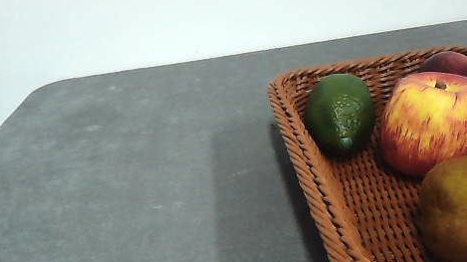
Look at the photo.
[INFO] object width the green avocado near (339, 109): 5.4 cm
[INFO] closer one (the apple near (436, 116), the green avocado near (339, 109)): the apple
